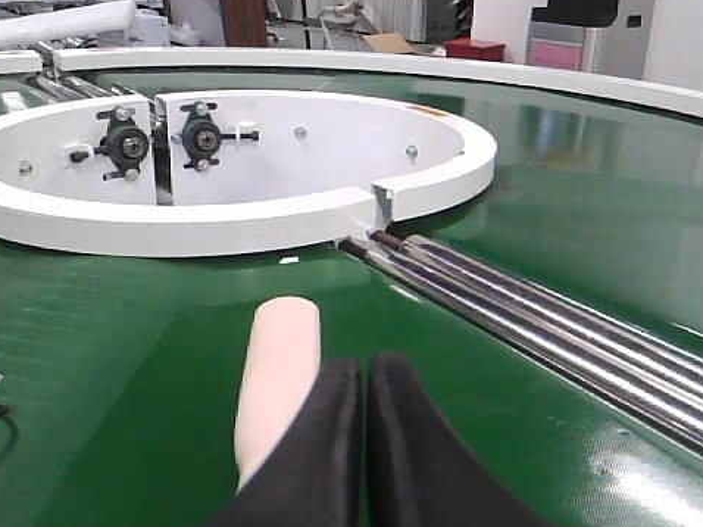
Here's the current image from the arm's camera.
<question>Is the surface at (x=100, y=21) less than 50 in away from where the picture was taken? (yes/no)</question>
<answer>no</answer>
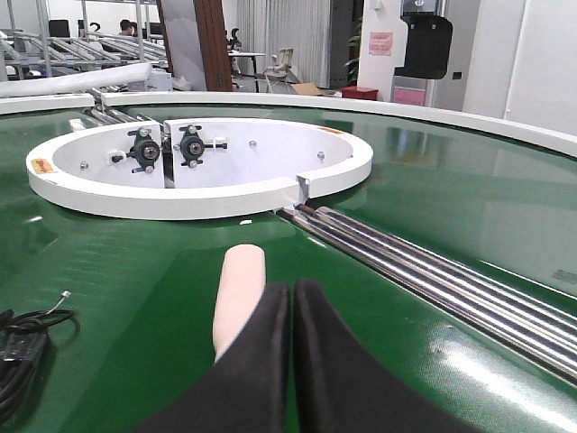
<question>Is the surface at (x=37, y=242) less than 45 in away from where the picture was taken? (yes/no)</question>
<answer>yes</answer>
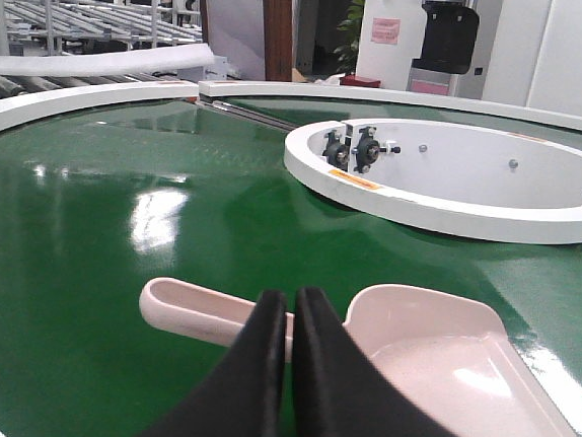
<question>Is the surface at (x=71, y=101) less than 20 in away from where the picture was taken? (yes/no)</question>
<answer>no</answer>
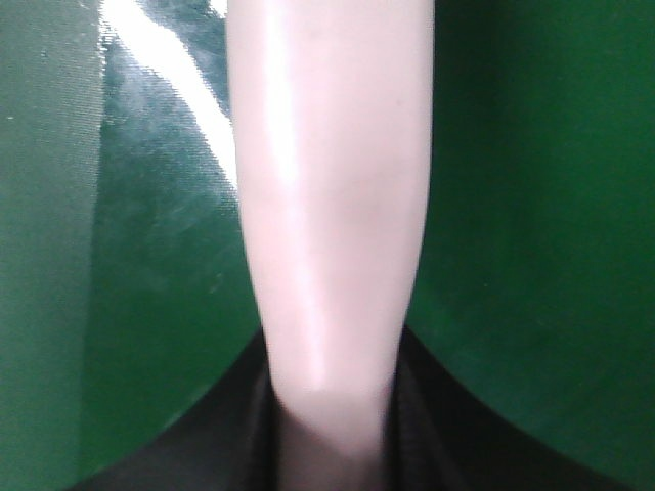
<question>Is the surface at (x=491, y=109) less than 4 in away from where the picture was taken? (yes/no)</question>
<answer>no</answer>
